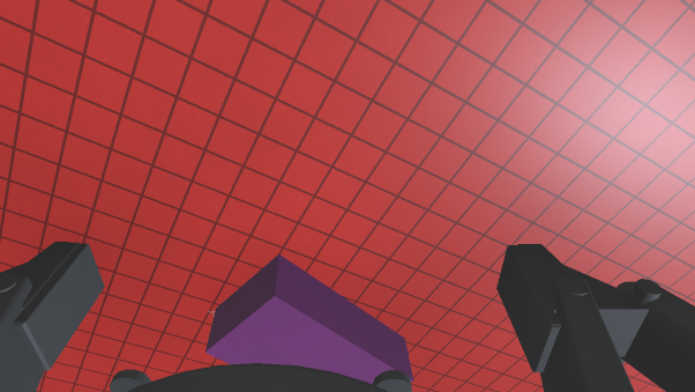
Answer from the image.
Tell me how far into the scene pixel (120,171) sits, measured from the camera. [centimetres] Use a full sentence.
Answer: The distance from the camera to pixel (120,171) is 9.9 cm.
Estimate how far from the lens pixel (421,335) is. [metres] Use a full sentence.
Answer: Looking through the camera, pixel (421,335) is about 0.138 m away.
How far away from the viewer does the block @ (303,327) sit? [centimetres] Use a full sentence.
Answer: Relative to the camera, the block @ (303,327) sits at a depth of 11.0 cm.
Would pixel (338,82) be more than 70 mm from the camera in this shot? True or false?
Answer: true
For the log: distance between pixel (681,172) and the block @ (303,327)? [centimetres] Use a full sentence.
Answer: The real-world distance between pixel (681,172) and the block @ (303,327) is approximately 10.2 cm.
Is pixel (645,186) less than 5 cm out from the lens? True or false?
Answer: false
